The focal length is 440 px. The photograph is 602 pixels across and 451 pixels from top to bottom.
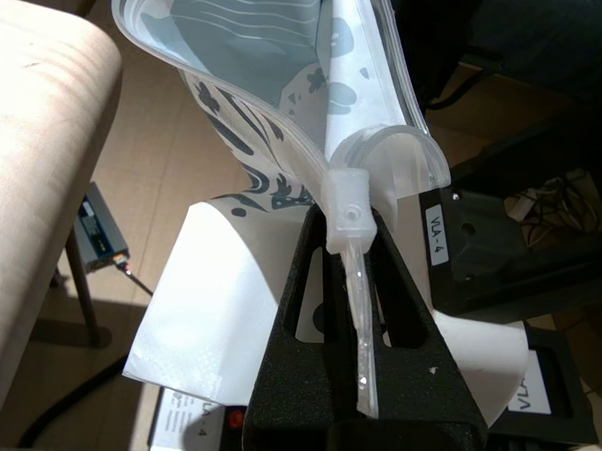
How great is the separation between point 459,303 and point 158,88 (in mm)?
1252

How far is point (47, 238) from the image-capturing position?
279 millimetres

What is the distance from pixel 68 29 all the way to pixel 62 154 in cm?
11.9

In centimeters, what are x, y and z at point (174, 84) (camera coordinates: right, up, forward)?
(-38.1, 42.2, 131.1)

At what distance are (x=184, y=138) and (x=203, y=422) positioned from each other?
0.801 meters

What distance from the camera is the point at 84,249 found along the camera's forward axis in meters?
0.931

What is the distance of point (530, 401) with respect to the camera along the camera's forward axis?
43.6 cm

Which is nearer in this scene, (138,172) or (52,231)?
(52,231)

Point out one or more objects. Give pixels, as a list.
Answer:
- bag [254, 36]
- clear zip slider [349, 210]

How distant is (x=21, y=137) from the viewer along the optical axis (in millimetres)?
286

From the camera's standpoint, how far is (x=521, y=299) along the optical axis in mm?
217

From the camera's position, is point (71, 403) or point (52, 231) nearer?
point (52, 231)

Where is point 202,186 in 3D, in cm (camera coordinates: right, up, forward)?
(-26.0, 10.3, 115.1)

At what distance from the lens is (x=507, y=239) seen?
0.255 meters

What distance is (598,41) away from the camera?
1.197 m

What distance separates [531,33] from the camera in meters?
1.194

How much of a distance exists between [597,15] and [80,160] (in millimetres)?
1361

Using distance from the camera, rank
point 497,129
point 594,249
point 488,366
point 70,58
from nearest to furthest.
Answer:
point 594,249
point 488,366
point 70,58
point 497,129
